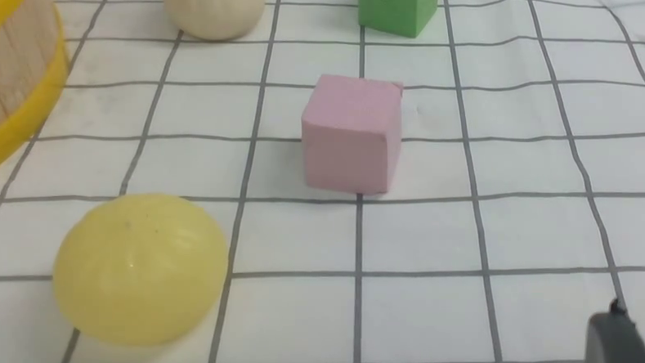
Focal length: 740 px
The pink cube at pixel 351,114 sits 29.4 centimetres from the camera.
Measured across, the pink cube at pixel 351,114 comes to 4.1 centimetres.
